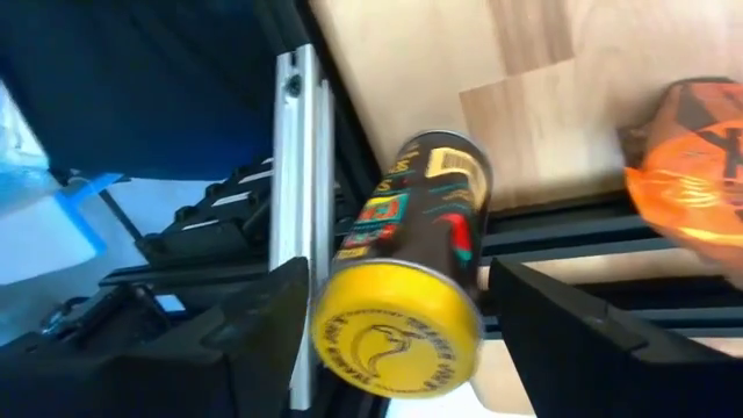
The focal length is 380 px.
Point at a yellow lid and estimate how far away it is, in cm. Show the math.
Location: (396, 324)
Opposite edges: (316, 310), (476, 350)
Size in the image = √((476 − 316)² + (350 − 310)²) = 165 px
Physical size ≈ 4.3 cm
Depth = focal length × physical size / size in the image = 380 × 4.3 / 165 = 9.9 cm
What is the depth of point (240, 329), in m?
0.06
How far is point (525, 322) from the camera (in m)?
0.09
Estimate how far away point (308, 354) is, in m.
0.14
